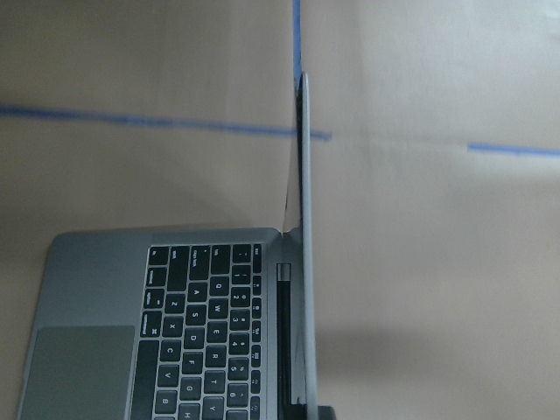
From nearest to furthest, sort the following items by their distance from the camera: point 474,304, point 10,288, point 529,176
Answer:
point 10,288 → point 474,304 → point 529,176

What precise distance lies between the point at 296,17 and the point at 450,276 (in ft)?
1.189

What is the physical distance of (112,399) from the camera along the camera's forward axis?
0.336 m

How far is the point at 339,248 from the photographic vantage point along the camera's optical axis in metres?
0.419

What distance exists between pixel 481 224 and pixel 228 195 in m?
0.281

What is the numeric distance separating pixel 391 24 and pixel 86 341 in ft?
1.678

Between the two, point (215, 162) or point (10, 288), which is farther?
point (215, 162)

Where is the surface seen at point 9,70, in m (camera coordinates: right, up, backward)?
(-0.288, 0.151, -0.430)

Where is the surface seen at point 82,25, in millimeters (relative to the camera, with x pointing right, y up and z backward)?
(-225, 213, -462)

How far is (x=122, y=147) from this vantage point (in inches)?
16.59

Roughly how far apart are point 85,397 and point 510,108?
1.852 ft

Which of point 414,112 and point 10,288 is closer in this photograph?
point 10,288

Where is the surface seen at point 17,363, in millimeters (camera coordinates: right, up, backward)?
(-222, -128, -343)

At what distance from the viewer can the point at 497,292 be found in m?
0.429

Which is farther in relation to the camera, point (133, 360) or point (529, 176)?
point (529, 176)

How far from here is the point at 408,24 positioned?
1.770 feet

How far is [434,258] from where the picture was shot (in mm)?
431

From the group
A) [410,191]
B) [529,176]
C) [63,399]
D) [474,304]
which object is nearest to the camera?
[63,399]

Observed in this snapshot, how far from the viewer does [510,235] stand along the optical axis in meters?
0.454

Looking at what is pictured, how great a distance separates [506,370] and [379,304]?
0.142 meters

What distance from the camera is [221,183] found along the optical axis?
42.4 centimetres

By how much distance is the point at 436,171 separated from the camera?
468mm

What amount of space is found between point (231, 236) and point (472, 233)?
0.265 meters
